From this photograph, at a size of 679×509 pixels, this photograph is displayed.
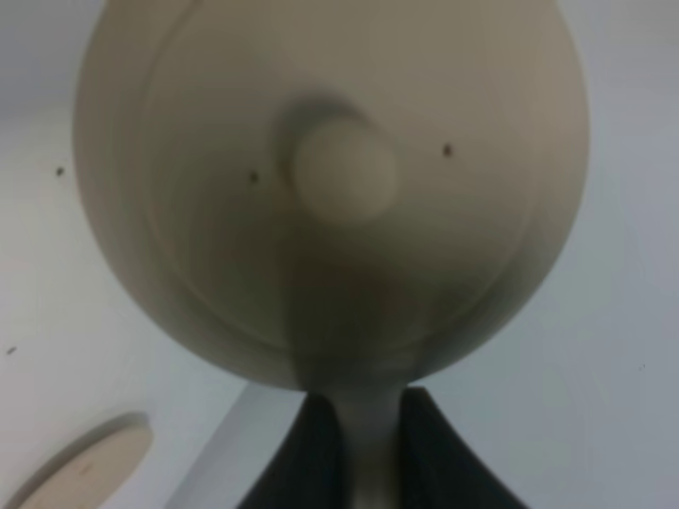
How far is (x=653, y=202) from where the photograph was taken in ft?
1.41

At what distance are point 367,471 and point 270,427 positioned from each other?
593mm

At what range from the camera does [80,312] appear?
30.1cm

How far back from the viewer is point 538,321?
498 mm

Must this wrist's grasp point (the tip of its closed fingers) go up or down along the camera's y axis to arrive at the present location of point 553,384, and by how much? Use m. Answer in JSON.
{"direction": "down", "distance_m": 0.071}

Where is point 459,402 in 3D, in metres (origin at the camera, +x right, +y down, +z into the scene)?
(0.106, 0.124, 0.552)

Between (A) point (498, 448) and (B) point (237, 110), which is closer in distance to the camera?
(B) point (237, 110)

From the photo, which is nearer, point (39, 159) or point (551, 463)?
point (39, 159)

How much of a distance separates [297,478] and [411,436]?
0.064ft

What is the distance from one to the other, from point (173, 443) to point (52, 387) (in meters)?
0.26

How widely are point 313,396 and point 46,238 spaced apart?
17.5cm

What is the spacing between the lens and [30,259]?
248 mm

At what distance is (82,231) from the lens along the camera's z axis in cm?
26.1

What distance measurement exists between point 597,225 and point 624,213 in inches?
0.72

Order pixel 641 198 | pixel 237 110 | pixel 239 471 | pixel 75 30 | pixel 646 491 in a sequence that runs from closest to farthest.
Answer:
pixel 237 110
pixel 75 30
pixel 641 198
pixel 646 491
pixel 239 471

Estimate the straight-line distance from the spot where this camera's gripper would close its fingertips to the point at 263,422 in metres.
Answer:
0.58

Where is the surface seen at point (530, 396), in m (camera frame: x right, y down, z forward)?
(0.160, 0.114, 0.532)

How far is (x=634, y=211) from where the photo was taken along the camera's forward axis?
1.433 feet

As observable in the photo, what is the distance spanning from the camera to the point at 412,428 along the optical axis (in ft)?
0.32

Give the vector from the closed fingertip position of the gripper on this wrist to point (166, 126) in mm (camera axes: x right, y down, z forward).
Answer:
(-44, -61, 26)

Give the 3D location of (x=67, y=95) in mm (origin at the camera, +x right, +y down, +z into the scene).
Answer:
(-87, -53, 208)

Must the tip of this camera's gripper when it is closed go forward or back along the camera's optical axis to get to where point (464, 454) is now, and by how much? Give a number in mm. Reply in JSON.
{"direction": "back", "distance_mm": 29}

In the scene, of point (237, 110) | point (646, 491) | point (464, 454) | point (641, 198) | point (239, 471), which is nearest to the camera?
point (464, 454)

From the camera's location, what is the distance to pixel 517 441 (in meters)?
0.56

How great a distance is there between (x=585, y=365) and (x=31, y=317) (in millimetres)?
404

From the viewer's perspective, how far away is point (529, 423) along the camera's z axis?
1.788 ft

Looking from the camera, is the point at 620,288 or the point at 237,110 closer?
the point at 237,110
